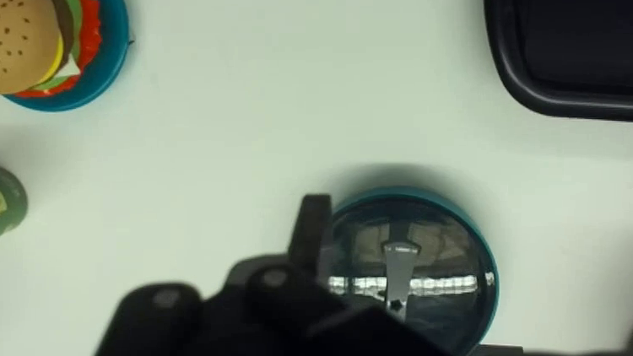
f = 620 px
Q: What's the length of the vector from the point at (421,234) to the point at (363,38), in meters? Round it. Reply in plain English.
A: The real-world distance between the point at (421,234) and the point at (363,38) is approximately 0.12 metres.
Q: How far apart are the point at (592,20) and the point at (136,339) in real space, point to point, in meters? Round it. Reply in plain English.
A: The vector from the point at (592,20) to the point at (136,339) has a length of 0.31 metres.
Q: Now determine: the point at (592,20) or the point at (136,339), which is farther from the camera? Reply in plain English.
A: Between the point at (136,339) and the point at (592,20), the one that lies farther from the camera is the point at (592,20).
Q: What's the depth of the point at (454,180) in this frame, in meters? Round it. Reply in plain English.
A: Measured from the camera, the point at (454,180) is 0.36 metres away.
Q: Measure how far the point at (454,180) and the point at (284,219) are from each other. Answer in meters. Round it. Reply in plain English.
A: The segment joining the point at (454,180) and the point at (284,219) has a length of 0.11 metres.
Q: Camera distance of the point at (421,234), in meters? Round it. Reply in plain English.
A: The point at (421,234) lies at roughly 0.36 metres from the camera.
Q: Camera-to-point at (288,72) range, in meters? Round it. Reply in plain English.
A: The z-distance from the camera to the point at (288,72) is 0.36 metres.
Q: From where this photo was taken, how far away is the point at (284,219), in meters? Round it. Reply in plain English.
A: Measured from the camera, the point at (284,219) is 0.38 metres away.
